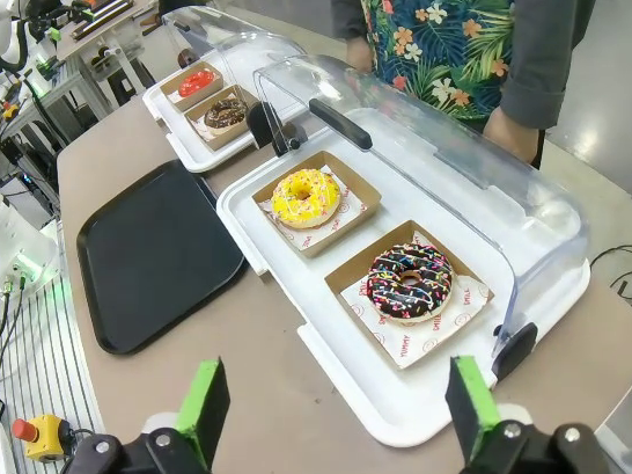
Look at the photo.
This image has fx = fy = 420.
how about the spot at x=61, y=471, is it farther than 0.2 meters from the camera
Yes

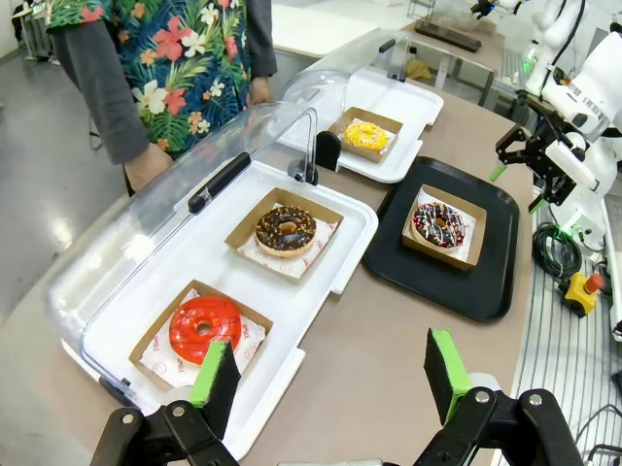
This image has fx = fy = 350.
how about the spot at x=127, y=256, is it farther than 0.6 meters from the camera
No

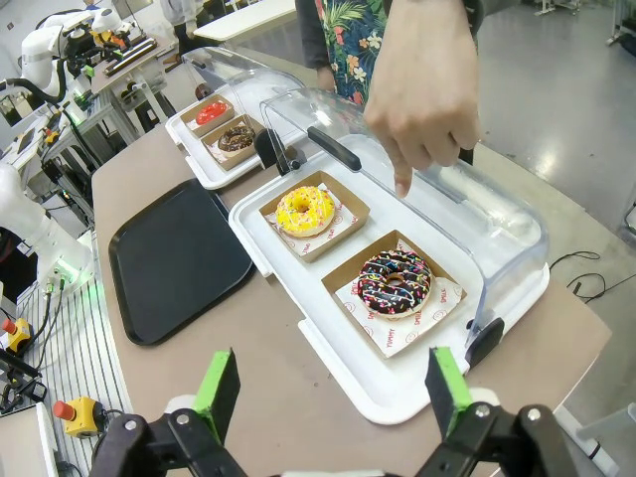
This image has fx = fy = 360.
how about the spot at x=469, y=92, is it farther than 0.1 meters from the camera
Yes

